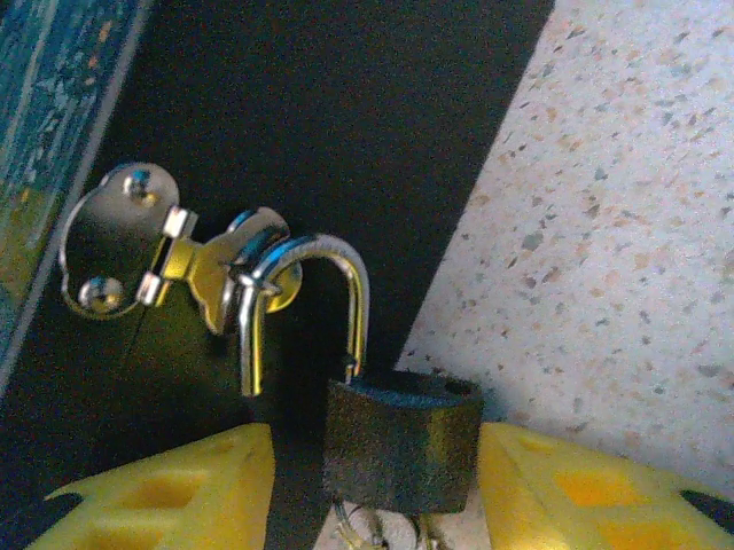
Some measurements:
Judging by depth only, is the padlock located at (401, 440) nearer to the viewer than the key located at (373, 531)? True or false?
True.

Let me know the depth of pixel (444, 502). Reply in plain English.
Pixel (444, 502) sits about 93 mm away.

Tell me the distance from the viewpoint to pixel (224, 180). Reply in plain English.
Maybe 73 mm.

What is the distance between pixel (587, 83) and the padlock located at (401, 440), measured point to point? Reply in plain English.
Roughly 92 mm in a straight line.

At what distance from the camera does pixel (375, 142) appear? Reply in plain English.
Maybe 93 mm.

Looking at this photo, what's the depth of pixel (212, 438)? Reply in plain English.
82 mm from the camera.

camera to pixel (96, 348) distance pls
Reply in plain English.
Somewhere near 68 mm.

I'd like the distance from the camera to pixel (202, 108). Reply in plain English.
About 68 mm.

